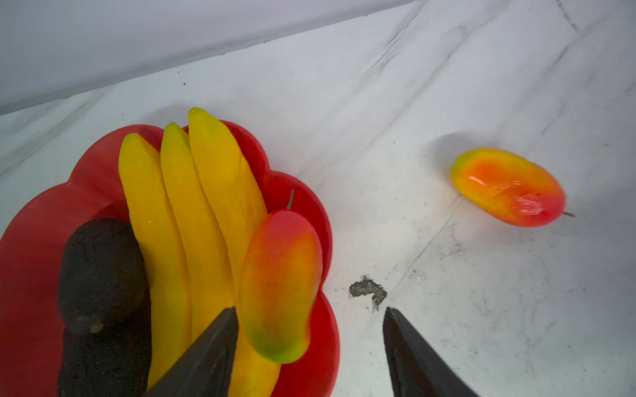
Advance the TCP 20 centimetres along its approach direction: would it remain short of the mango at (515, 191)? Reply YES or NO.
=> NO
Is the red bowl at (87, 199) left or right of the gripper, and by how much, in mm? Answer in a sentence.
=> To be in line with the red bowl at (87, 199), the fingertips should slide 184 millimetres left.
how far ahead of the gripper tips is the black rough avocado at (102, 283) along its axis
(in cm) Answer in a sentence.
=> The approach-axis offset between the TCP and the black rough avocado at (102, 283) is 4.6 centimetres.
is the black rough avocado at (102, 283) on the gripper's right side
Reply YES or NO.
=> NO
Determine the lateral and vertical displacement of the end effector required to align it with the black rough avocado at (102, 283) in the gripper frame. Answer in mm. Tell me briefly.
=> Move 135 millimetres left and 24 millimetres down.
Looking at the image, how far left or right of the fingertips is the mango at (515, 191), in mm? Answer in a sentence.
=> Relative to the jaws, the side-to-side position of the mango at (515, 191) is 154 millimetres right.
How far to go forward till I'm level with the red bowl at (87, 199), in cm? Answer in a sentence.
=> Ignoring sideways offset, the red bowl at (87, 199) is ahead of the fingertips along the gripper's axis by 10.4 centimetres.
